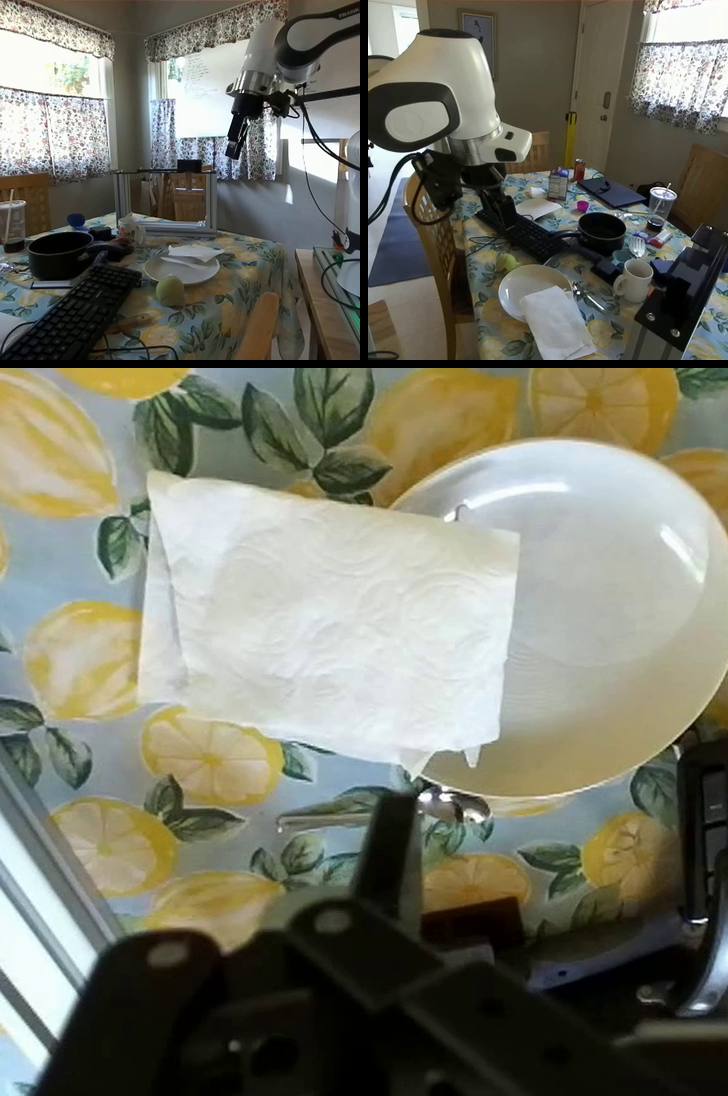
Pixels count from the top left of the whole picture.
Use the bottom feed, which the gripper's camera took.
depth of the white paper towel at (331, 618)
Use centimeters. About 46.6 cm
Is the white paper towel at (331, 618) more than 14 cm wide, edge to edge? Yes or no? Yes
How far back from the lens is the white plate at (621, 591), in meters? About 0.508 m
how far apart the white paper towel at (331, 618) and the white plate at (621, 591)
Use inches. About 6.2 in
